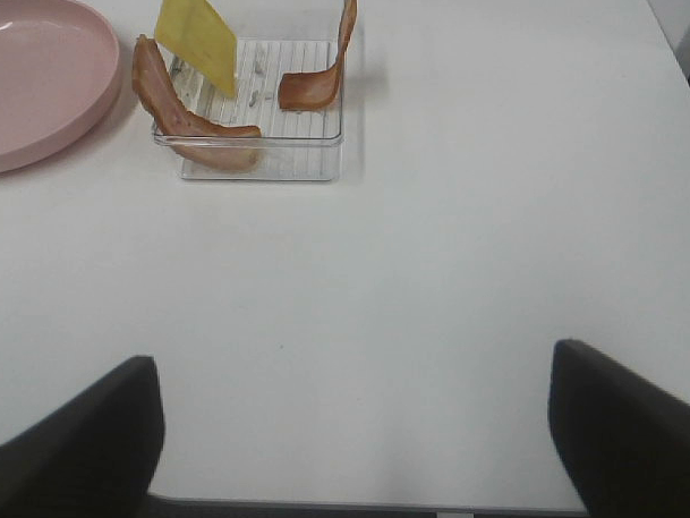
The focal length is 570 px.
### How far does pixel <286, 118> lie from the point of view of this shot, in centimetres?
46.3 cm

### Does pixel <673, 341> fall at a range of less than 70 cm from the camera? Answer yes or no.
Yes

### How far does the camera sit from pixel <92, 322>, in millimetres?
364 mm

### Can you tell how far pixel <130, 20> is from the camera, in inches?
20.9 in

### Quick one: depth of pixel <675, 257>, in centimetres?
39.1 cm

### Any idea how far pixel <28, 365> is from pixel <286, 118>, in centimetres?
25.6 cm

